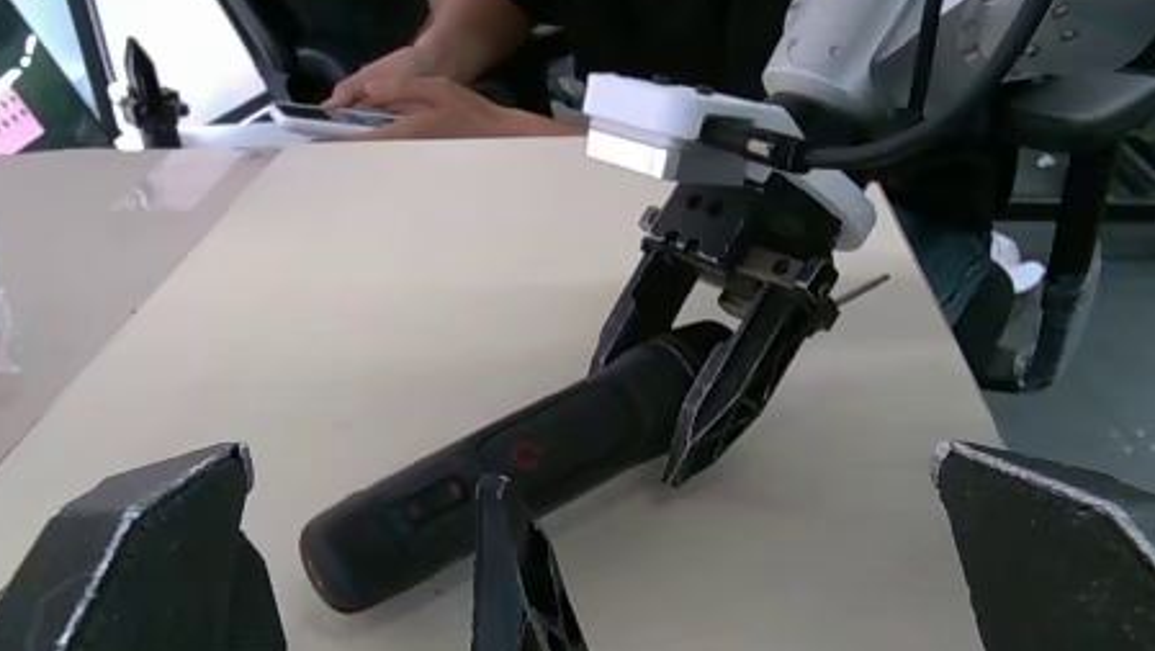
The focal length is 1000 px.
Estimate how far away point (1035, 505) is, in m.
0.082
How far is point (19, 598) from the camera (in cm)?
6.8
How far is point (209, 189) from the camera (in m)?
0.648
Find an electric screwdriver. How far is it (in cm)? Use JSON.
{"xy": [394, 533], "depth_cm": 29.3}
